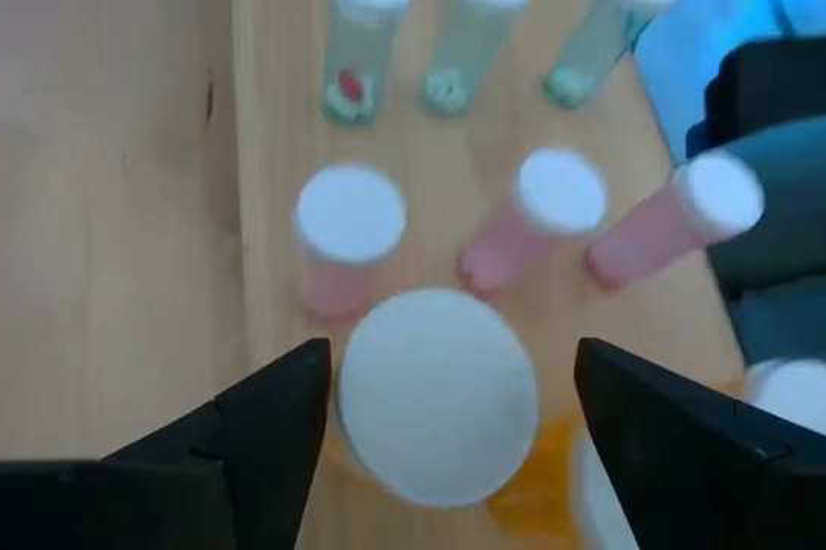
Input: What's the horizontal offset of the wide white cap at <436, 397> from the tool tip in this view?
Output: It comes to 0.004m to the left.
Input: how far up or down should you move the gripper, in its own frame, to line up on the wide white cap at <436, 397>?
Output: A correction of 0.003m down.
Input: By how much should the gripper move forward to bring its tips level with the pink medicine bottle at <704, 207>?
Output: Still 0.049m.
